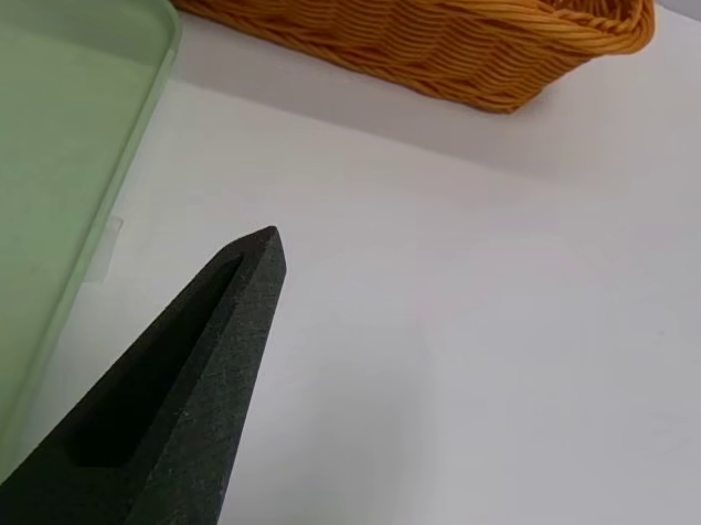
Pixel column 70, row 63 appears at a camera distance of 340 mm.
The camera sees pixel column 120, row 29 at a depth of 358 mm.
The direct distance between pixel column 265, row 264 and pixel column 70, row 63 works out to 261 mm.
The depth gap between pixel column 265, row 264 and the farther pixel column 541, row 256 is 220 mm.
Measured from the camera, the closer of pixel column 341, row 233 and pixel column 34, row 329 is pixel column 34, row 329.
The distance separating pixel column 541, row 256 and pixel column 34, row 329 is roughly 211 mm.
